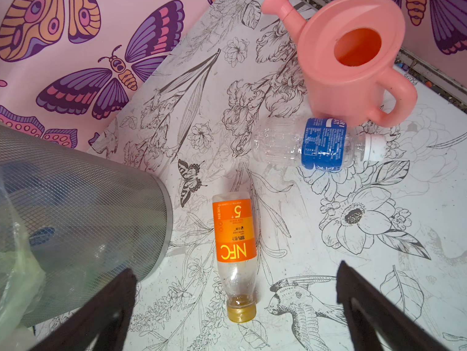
(1) The orange-label bottle at (232,213) — how wide is it in reality?
Solution: The true width of the orange-label bottle at (232,213) is 5.5 cm.
(2) How much distance separates the camera from the pink watering can at (348,41)?
Solution: The pink watering can at (348,41) appears at a camera distance of 21.3 cm.
(3) What's the z-distance of the orange-label bottle at (232,213) from the camera?
Solution: Looking through the camera, the orange-label bottle at (232,213) is about 28.7 cm away.
